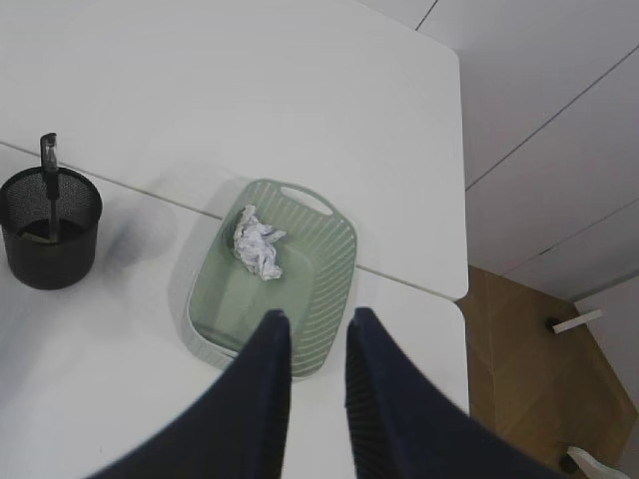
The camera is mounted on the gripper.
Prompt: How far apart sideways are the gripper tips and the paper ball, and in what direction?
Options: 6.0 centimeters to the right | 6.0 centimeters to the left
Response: 6.0 centimeters to the left

